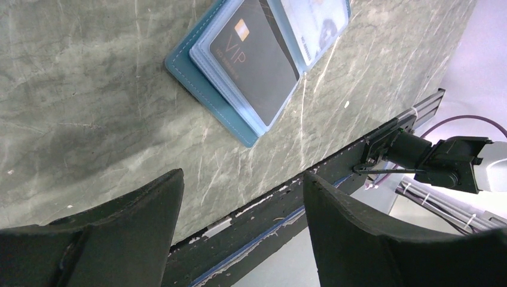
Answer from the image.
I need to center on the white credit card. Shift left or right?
right
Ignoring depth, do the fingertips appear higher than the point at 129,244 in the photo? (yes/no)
yes
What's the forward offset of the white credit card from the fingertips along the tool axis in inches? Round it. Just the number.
5
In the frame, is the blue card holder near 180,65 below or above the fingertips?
above
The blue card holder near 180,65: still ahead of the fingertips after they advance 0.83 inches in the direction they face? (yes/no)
yes
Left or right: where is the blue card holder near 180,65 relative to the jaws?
left
